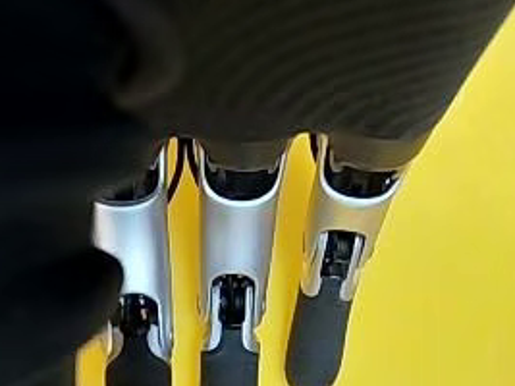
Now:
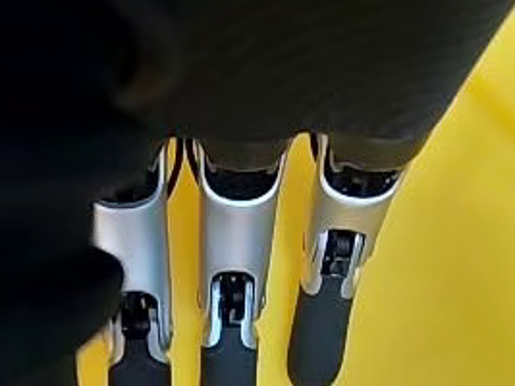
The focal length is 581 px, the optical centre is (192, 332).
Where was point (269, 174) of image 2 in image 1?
on the gripper
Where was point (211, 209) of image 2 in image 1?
on the gripper
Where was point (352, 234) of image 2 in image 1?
on the gripper
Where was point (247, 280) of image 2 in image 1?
on the gripper
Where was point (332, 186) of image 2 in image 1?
on the gripper
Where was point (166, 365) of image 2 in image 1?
on the gripper
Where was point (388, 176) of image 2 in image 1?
on the gripper
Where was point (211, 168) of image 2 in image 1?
on the gripper
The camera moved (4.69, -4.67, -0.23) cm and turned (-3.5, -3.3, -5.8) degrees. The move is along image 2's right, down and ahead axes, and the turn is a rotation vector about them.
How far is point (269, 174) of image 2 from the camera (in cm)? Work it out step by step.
Same point in image 1: it moves with the camera, so can't triangulate
Estimated depth ≈ 10.9 cm
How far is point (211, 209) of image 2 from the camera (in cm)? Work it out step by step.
Same point in image 1: it moves with the camera, so can't triangulate
Estimated depth ≈ 11.4 cm
